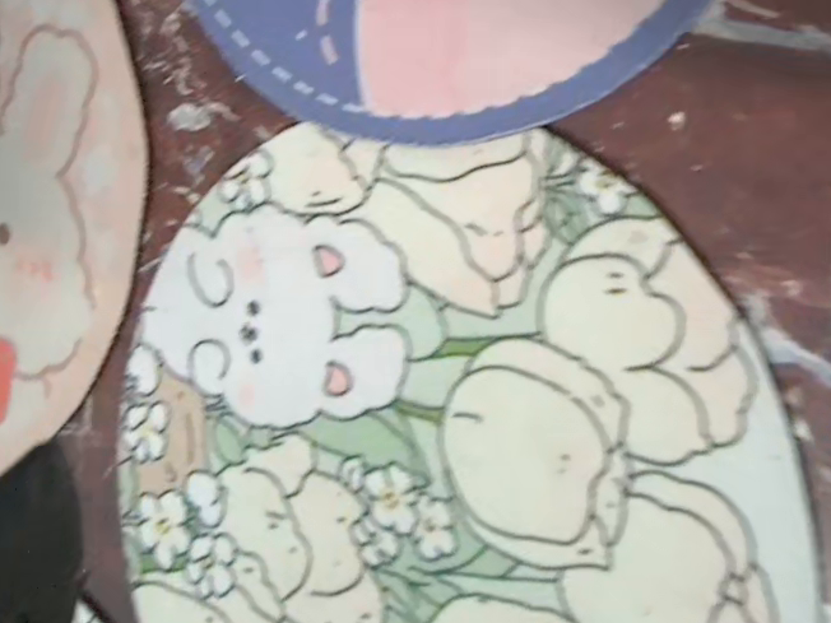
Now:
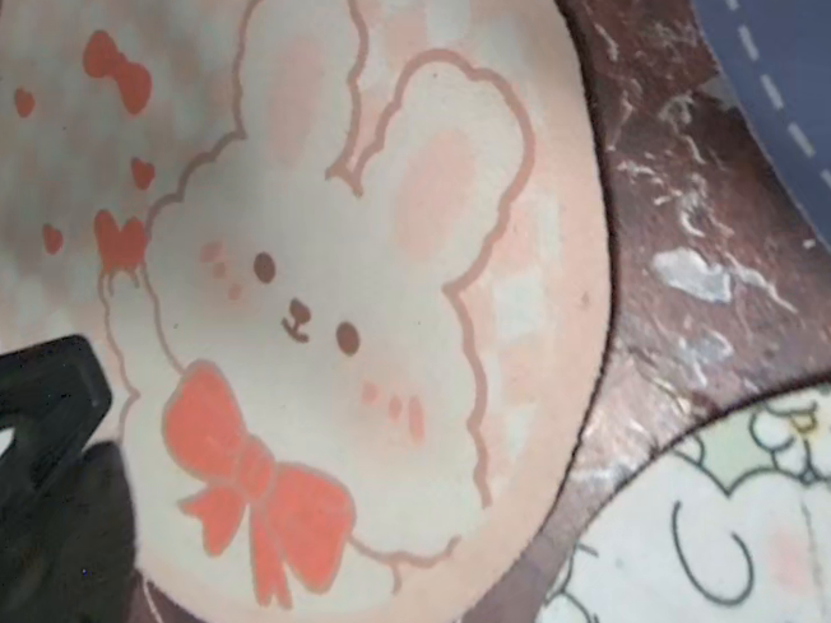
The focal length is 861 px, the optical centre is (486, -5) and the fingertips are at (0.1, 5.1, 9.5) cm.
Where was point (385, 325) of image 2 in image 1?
[24, 215]
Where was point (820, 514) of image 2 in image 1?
[256, 228]
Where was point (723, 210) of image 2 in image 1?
[199, 74]
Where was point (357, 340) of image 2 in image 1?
[8, 233]
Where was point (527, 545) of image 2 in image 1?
[118, 326]
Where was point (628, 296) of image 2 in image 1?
[158, 144]
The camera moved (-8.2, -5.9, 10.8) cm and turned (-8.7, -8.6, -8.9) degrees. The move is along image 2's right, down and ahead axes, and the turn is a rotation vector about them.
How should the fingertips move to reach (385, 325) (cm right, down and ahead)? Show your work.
In image 1: (24, 215)
Lens distortion: small
Corrected for the turn = (24, 215) rotated by (8.7, 8.6, 8.9) degrees = (170, 13)
Parallax in y = 13 - 325 = -312 px
Pixels from centre = 13 - (-5) = 18 px
Depth = (focal length · move down - pixels from centre · move ahead) / parallax = (861 · (-5.9) - 18 · 10.8) / (-312) = (-5079.9 - 194.4) / (-312) = -5274.3 / (-312) = 16.9 cm
Right of the camera ≈ -2.0 cm
Down from the camera ≈ 6.1 cm
Offset = (right, down, depth) - fingertips = (-2.0, 6.1, 16.9) - (0.1, 5.1, 9.5) = (-2.1, 1.0, 7.4) cm
Between the fingers? no
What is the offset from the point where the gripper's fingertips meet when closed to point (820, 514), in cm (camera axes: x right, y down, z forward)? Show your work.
In image 1: (256, 228)
Lens distortion: small
Corrected for the turn = (256, 228) rotated by (8.7, 8.6, 8.9) degrees = (373, 62)
Parallax in y = 62 - 514 = -452 px
Pixels from centre = 62 - (-5) = 67 px
Depth = (focal length · move down - pixels from centre · move ahead) / parallax = (861 · (-5.9) - 67 · 10.8) / (-452) = (-5079.9 - 723.6) / (-452) = -5803.5 / (-452) = 12.8 cm
Right of the camera ≈ 5.0 cm
Down from the camera ≈ 7.2 cm
Offset = (right, down, depth) - fingertips = (5.0, 7.2, 12.8) - (0.1, 5.1, 9.5) = (4.9, 2.1, 3.3) cm
Between the fingers? no
